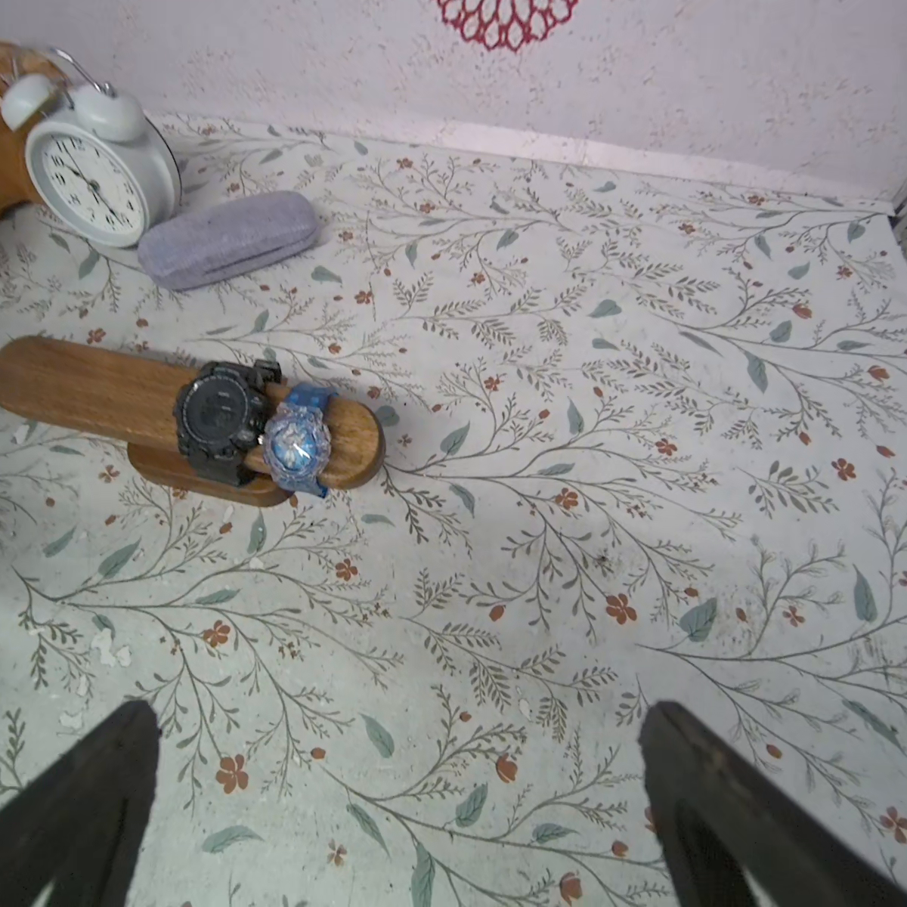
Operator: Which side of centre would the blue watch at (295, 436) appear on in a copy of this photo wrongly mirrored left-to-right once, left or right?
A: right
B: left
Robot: A
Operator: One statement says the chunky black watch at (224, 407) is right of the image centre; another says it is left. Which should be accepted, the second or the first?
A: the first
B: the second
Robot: B
